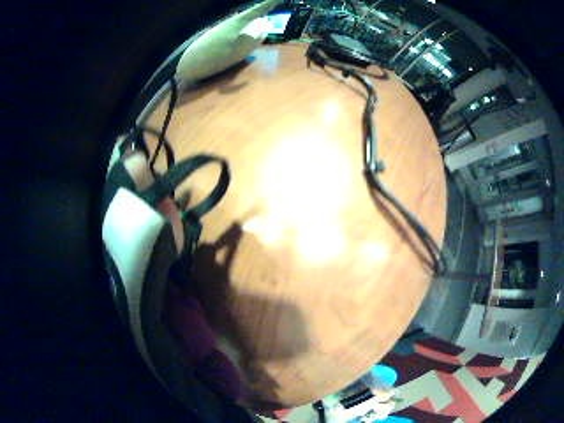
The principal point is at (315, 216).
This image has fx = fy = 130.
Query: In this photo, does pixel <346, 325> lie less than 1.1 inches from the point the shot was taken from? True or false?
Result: false
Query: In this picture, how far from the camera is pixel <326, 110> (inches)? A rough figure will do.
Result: roughly 4 inches
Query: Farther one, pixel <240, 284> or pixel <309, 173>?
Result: pixel <309, 173>
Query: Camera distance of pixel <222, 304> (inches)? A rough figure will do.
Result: roughly 2 inches
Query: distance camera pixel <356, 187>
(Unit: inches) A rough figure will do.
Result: roughly 4 inches
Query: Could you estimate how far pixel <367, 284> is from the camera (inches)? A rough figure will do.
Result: roughly 3 inches
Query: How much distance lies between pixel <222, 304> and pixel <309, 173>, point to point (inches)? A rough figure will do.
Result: roughly 4 inches
